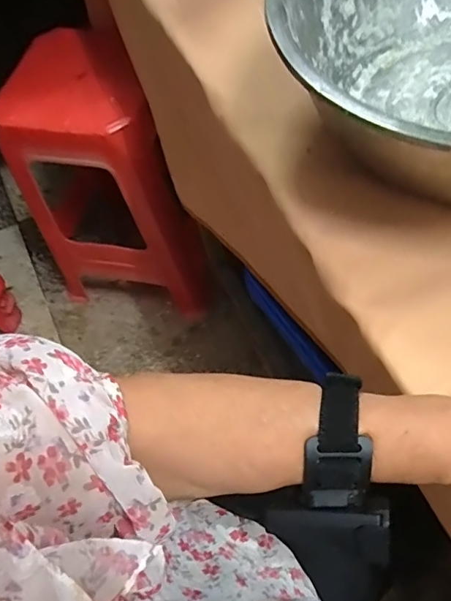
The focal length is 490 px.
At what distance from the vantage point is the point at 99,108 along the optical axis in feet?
3.13

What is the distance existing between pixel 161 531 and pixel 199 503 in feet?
0.70

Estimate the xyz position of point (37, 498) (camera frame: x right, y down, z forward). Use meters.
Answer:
(-0.077, 0.085, 0.202)

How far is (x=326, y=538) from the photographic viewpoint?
0.27m

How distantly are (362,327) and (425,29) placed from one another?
1.140 ft

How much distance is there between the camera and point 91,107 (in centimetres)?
96.5

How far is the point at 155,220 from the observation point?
3.594 ft

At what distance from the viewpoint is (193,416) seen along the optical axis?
0.25m

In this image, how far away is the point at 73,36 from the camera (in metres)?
1.11

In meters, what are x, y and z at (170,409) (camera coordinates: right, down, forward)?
(-0.027, 0.060, 0.250)

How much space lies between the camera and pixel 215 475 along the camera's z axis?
24.7cm

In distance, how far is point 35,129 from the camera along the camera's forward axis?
3.215 feet

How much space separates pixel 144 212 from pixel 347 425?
88.2 cm

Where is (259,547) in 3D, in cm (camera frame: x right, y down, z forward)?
(3.0, 21.8, 39.0)

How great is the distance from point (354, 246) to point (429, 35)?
0.912 ft

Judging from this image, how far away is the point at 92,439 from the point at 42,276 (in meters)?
1.32

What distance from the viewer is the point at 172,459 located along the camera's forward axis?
24.4 centimetres

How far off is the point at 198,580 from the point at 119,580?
141 millimetres
